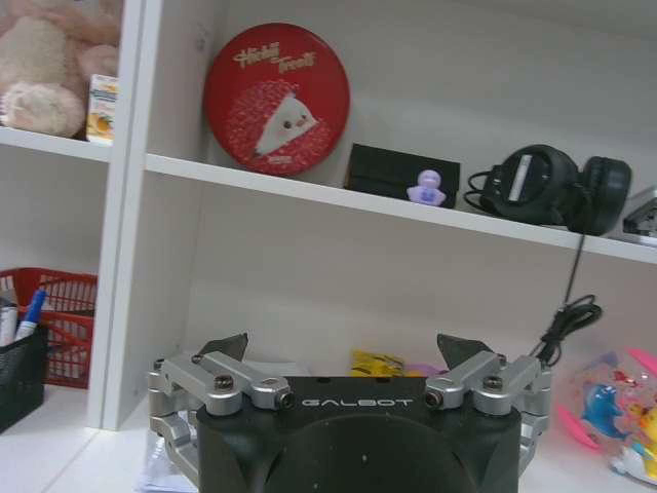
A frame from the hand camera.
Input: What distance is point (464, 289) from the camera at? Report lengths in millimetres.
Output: 714mm.
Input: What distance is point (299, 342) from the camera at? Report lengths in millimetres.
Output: 729mm.
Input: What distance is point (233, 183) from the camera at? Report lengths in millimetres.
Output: 445mm.
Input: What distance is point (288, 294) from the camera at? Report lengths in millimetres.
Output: 715mm.
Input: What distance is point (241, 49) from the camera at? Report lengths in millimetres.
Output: 578mm.
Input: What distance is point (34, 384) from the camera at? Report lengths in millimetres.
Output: 496mm.
